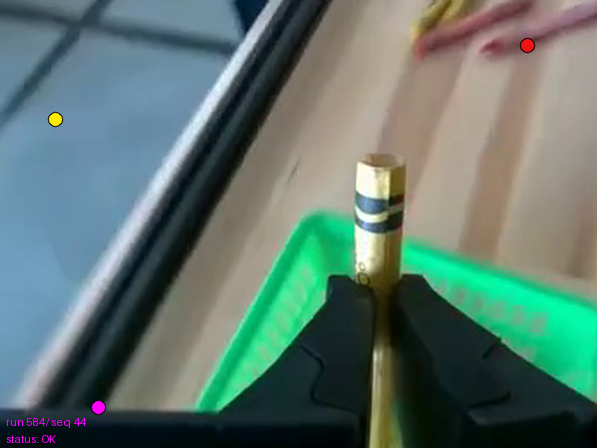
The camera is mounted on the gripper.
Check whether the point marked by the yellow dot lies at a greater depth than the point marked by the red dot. yes
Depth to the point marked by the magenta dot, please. 248 mm
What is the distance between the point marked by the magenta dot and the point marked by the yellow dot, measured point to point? 1592 mm
